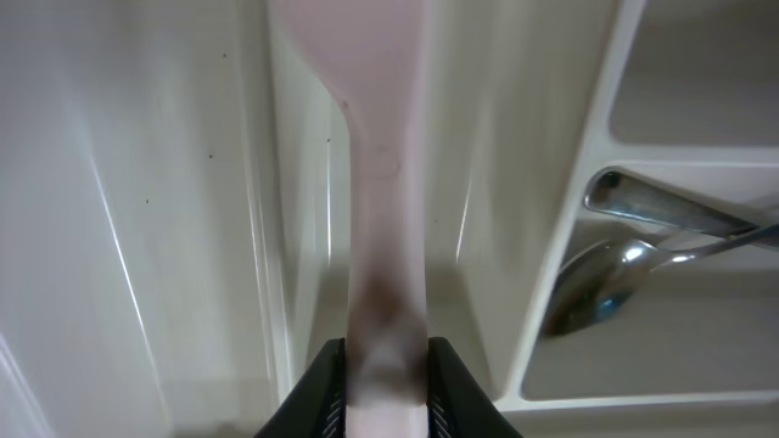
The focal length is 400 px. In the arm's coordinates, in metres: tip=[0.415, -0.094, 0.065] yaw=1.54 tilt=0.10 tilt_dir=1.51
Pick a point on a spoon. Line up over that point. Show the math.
Spoon: at (601, 278)
Going straight down, the gripper lands at: (387, 359)
Offset right in the image ~ 0.099 m
Offset up in the image ~ -0.024 m, after correcting for the viewing angle (in raw pixels, the point is above the landing spot)
Image right, in the arm's axes = (cos(yaw), sin(yaw)) = (cos(1.54), sin(1.54)) = (0.031, 1.000)
Image up, in the arm's axes = (-sin(yaw), cos(yaw)) = (-1.000, 0.031)
Move = offset right * image right + offset up * image up = 0.099 * (0.031, 1.000) + (-0.024) * (-1.000, 0.031) = (0.027, 0.098) m
Goal = tip + move = (0.415, -0.094) + (0.027, 0.098) = (0.442, 0.004) m
Distance to move = sqrt(0.027**2 + 0.098**2) = 0.102 m
Lined up already (within 0.02 m)? 0.102 >= 0.02, so no
